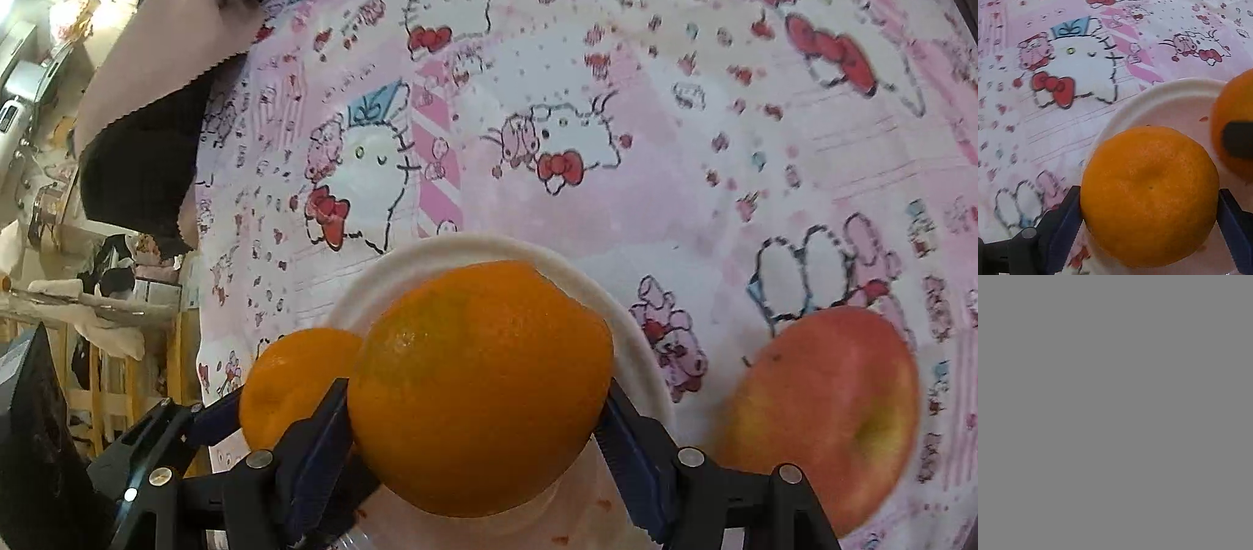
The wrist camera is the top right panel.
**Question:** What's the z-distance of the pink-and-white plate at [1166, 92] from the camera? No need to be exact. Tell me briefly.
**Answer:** Roughly 7 inches from the viewpoint.

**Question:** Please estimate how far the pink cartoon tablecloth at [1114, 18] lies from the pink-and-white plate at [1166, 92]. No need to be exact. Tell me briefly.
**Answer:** Somewhere around 5 inches.

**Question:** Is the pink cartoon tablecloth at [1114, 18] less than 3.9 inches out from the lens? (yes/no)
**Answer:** no

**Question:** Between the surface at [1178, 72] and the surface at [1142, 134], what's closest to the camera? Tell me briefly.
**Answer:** The surface at [1142, 134] is in front.

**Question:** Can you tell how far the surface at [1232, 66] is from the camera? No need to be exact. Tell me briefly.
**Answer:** Depth: 7 inches.

